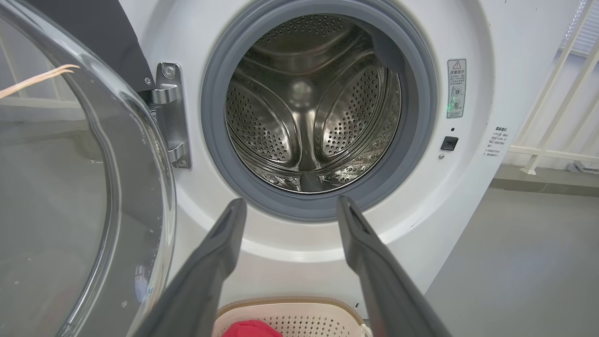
Query: Tell me which of the spot at pixel x=546, y=146 and the spot at pixel x=180, y=127 is more distant from the lens.
Result: spot at pixel x=546, y=146
Query: Relative to the camera, is the spot at pixel x=259, y=28 nearer than the spot at pixel x=442, y=254?
Result: Yes.
Query: Can you tell how far the spot at pixel x=292, y=248 is from the camera? Answer in centimetres. Just the number.
Result: 43.3
Query: Please determine whether the spot at pixel x=502, y=313 is closer to the camera than the spot at pixel x=482, y=258.
Result: Yes.
Query: Could you work out the distance between the spot at pixel x=259, y=28 and the spot at pixel x=502, y=313? Answer in centimetres. Just the number.
Result: 89.2
Query: Could you tell me how far apart the spot at pixel x=292, y=248 and the spot at pixel x=442, y=254 really are? Answer in centimetres. Just the number.
Result: 29.2
